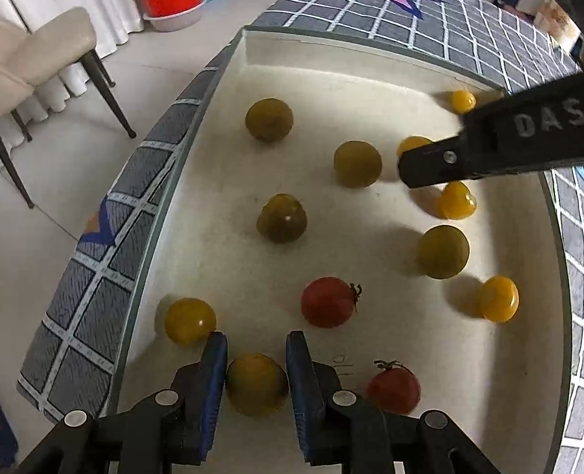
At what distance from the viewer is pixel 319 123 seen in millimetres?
182

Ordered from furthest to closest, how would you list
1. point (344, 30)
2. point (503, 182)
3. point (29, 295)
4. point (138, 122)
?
point (138, 122) → point (29, 295) → point (344, 30) → point (503, 182)

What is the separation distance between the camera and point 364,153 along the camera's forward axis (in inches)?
5.73

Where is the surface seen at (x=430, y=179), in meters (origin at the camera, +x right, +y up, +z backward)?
(0.064, 0.027, -0.128)

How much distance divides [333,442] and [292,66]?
0.762 ft

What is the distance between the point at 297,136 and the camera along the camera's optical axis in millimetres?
176

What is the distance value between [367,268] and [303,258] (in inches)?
1.24

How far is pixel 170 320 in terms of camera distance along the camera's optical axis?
0.112m

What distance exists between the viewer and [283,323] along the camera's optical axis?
0.129 meters

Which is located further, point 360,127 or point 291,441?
point 360,127

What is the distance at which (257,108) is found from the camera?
0.157 metres

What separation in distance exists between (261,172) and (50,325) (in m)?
0.148

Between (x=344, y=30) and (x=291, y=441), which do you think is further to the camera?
(x=344, y=30)

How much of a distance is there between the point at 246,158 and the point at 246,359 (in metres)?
0.110

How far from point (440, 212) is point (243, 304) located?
117 millimetres

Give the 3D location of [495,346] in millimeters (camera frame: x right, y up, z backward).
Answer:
(111, -54, -127)

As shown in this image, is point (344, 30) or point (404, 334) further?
point (344, 30)

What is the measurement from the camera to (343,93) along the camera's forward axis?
19.7cm

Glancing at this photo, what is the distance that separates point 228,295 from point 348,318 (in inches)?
2.15

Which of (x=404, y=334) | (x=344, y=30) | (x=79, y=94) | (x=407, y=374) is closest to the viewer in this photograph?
(x=407, y=374)

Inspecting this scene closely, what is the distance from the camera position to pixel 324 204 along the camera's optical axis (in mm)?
156

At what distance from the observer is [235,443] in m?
0.106

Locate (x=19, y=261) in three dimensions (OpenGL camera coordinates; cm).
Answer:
(-89.0, -6.1, -69.7)
